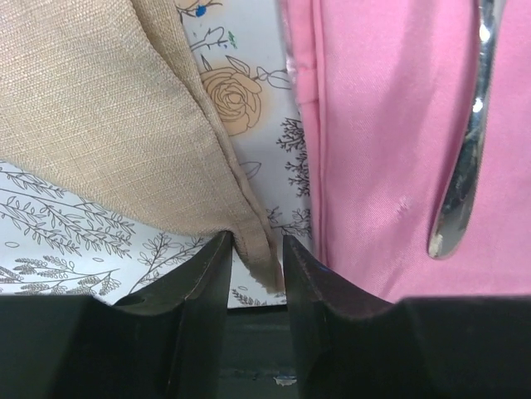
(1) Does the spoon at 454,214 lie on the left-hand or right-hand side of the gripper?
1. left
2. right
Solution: 2. right
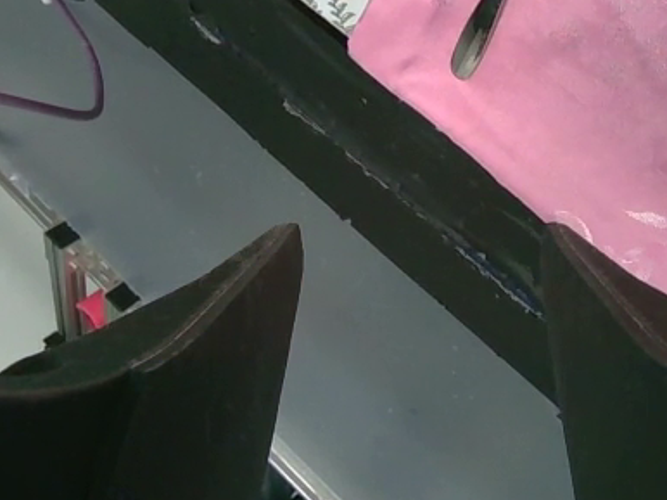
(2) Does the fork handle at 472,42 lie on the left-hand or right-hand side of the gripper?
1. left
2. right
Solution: 2. right
